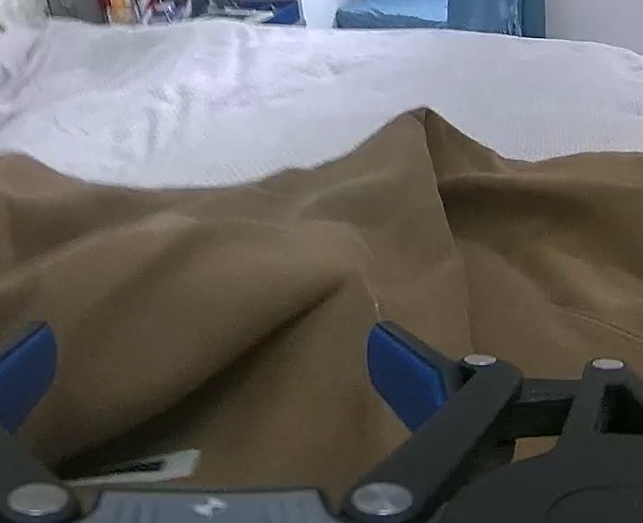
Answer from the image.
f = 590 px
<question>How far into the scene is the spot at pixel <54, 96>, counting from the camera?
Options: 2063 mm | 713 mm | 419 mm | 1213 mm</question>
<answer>713 mm</answer>
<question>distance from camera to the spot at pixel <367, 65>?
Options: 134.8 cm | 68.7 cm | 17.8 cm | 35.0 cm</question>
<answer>68.7 cm</answer>
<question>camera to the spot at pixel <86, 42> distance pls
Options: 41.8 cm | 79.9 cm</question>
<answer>79.9 cm</answer>
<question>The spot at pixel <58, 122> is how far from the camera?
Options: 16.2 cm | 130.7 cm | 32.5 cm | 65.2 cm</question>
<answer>65.2 cm</answer>
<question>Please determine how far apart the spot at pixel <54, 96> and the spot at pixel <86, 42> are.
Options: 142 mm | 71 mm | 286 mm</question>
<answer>142 mm</answer>
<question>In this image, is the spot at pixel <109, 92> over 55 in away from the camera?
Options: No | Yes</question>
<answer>No</answer>
